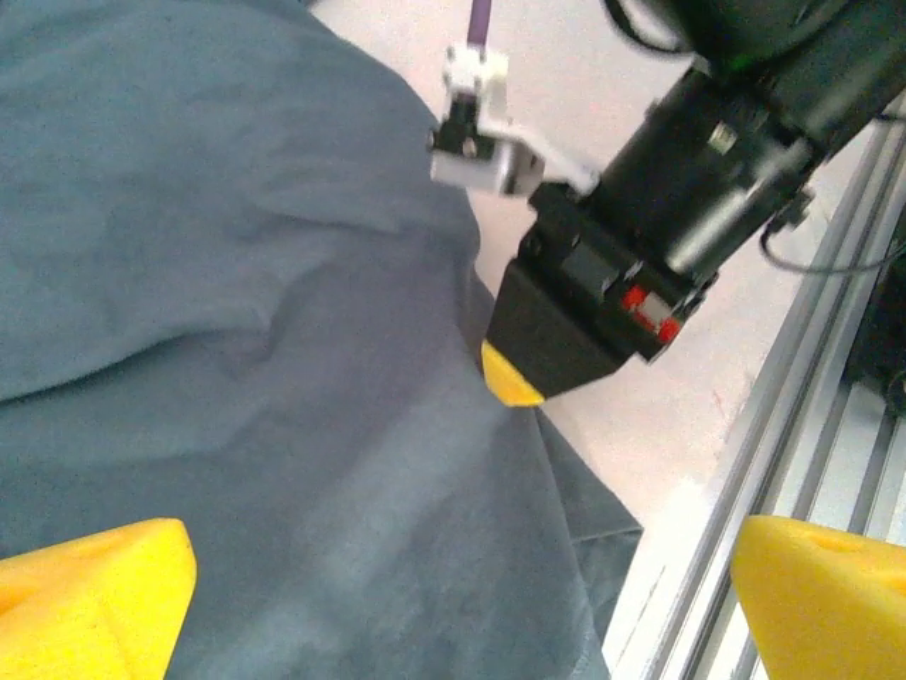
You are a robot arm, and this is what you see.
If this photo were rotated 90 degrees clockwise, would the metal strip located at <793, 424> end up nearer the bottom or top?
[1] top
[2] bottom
2
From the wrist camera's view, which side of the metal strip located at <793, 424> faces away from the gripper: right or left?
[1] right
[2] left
1
